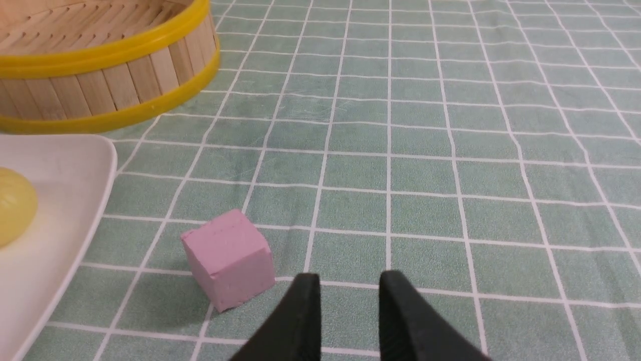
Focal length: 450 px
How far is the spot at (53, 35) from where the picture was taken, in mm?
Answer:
456 mm
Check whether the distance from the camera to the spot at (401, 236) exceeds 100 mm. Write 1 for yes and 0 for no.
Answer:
1
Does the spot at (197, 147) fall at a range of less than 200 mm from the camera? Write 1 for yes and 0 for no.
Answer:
0
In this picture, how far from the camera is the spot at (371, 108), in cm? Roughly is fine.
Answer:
41 cm
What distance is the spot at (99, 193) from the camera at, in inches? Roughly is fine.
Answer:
12 in
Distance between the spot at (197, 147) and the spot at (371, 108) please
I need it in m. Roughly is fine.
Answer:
0.15 m
